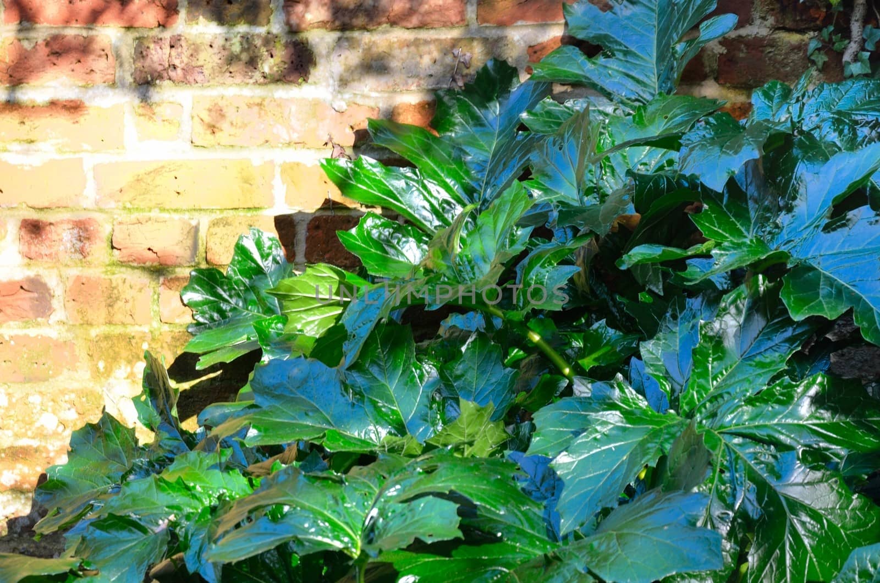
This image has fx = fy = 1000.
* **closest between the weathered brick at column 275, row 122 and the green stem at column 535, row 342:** green stem
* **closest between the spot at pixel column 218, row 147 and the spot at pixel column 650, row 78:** spot at pixel column 650, row 78
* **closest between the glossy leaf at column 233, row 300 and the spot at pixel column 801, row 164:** spot at pixel column 801, row 164
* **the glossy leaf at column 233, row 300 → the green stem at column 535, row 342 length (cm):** 42
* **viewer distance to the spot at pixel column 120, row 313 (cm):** 132
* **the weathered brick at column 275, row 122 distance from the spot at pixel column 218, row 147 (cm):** 8
